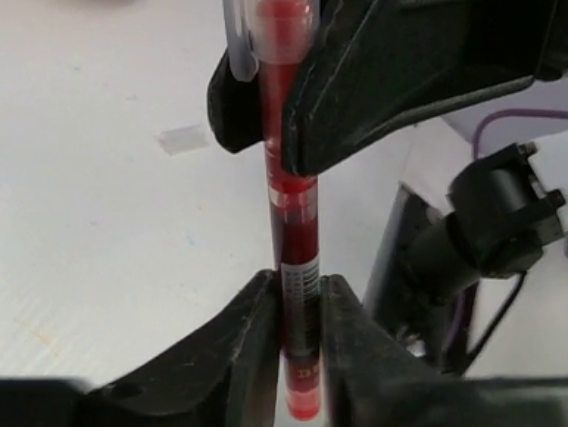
Find the real distance, not the image one, between point (552, 323) and point (264, 289). I need it in cm. Leave out the unit. 59.9
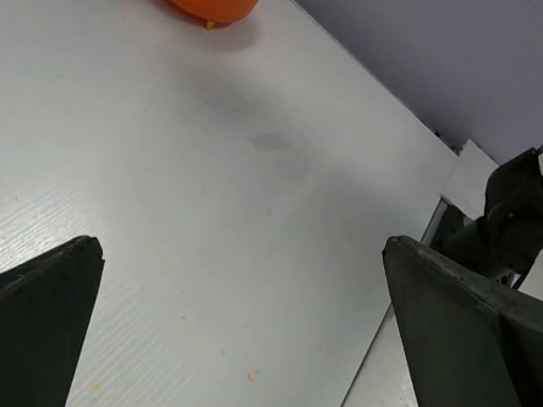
Find the real distance, not the image one, between point (354, 15) and point (285, 115). I need it in cm. Leave out the unit. 30.5
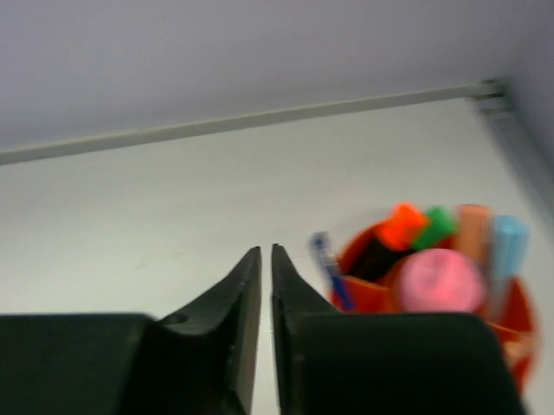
Find the real distance, not the image one, between point (309, 293) and point (134, 242). I need it in cm. Leave out the unit. 36.4
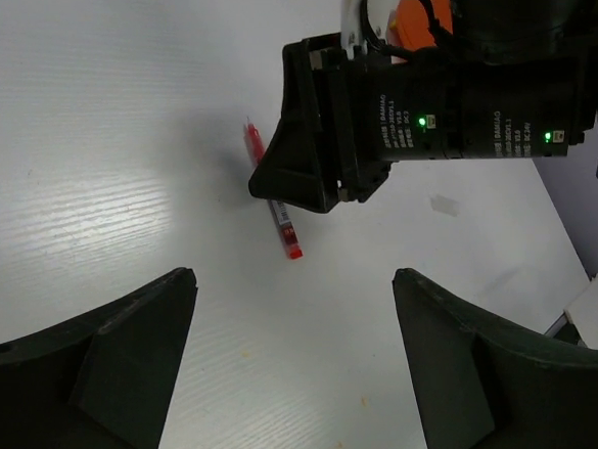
Find the real distance, not the image one, between point (544, 229) and point (289, 228). I need it in cm. Leave out the unit. 45.2
